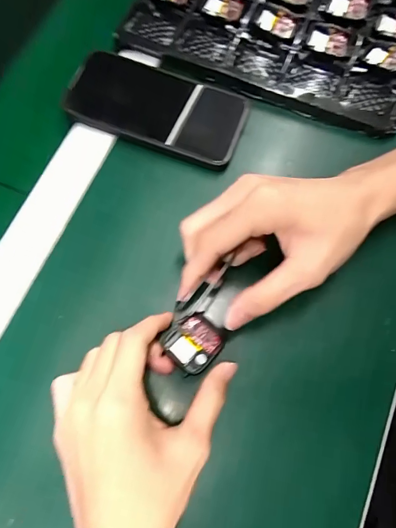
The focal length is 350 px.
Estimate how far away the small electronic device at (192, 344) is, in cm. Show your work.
Endpoints: (209, 320), (173, 365)
Real size ≈ 4.5 cm
Size in pixels = sqrt((209 - 173)^2 + (365 - 320)^2) = 58 px
Distance from the camera = focal length * real size / size in pixels = 350 * 4.5 / 58 = 27.2 cm
